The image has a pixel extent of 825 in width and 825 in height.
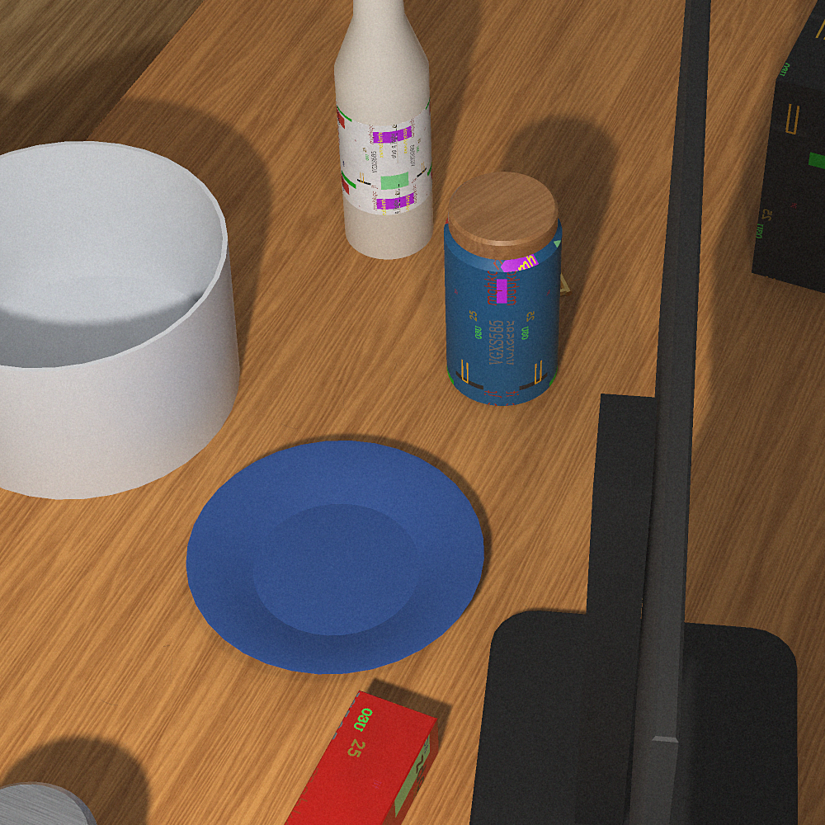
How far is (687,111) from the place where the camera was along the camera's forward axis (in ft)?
2.687

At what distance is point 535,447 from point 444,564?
0.114 meters

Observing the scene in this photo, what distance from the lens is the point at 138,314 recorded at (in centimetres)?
136.2

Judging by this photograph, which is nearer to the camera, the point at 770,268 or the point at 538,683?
the point at 538,683

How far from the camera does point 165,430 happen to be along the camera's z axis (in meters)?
1.246

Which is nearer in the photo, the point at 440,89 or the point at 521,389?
the point at 521,389

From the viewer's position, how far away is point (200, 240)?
4.323 ft

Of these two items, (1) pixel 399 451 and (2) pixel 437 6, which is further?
(2) pixel 437 6

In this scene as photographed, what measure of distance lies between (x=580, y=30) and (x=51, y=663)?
0.658m

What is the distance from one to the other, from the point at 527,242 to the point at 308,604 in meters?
0.243

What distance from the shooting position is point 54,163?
51.86 inches

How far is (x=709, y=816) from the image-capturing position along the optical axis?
109.0 cm

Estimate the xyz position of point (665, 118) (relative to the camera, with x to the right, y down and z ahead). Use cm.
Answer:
(18.0, -20.9, 148.7)

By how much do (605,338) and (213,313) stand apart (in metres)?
0.266

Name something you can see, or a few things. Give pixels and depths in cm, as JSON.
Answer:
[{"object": "plate", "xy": [335, 557], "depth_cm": 122.1}]

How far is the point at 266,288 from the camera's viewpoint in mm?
1381

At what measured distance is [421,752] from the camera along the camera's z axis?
3.606ft

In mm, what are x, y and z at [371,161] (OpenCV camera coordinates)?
(-26, -160, 1335)
